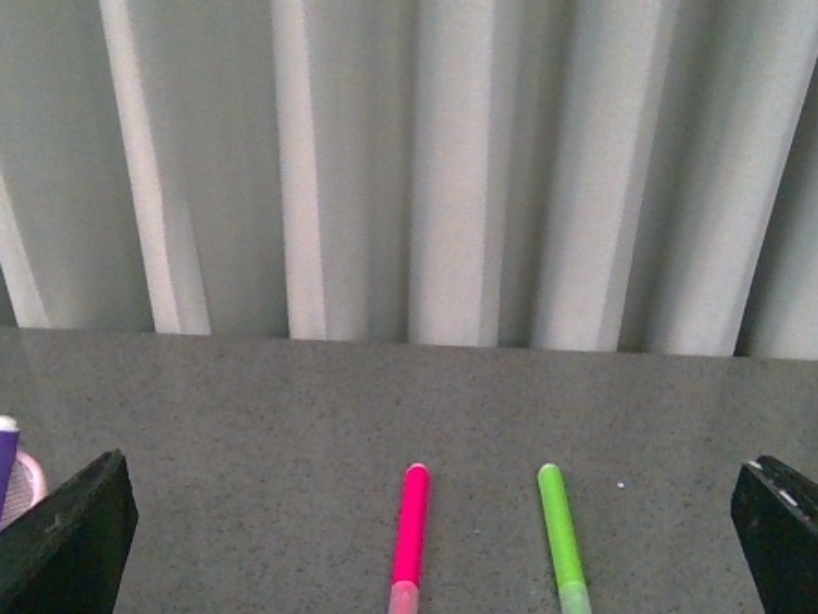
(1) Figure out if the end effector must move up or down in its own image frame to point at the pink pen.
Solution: down
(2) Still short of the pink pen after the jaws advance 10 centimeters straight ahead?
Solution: yes
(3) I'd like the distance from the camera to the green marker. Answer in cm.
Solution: 41 centimeters
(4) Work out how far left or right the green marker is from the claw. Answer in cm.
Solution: 11 centimeters right
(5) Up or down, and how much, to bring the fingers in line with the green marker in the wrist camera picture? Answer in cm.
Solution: 26 centimeters down
